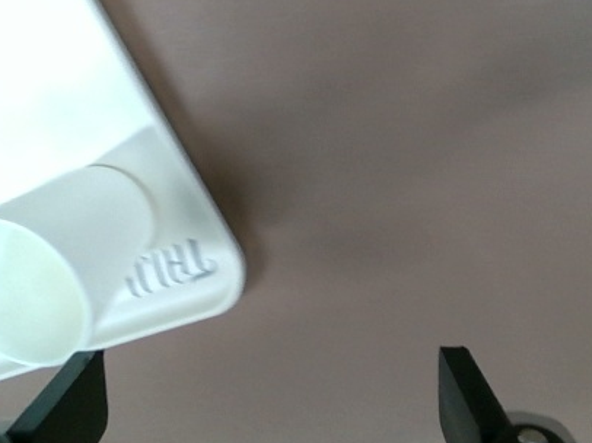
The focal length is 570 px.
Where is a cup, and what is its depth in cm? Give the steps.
Position in the image: (32, 267)
Edges: (23, 195), (91, 337)
Size in the image = sqrt((91 - 23)**2 + (337 - 195)**2) = 157 px
Actual size ~ 7.0 cm
Depth = focal length * actual size / size in the image = 570 * 7.0 / 157 = 25.4 cm
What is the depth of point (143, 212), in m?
0.30
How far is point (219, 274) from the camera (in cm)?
30.6
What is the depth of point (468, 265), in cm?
27.6
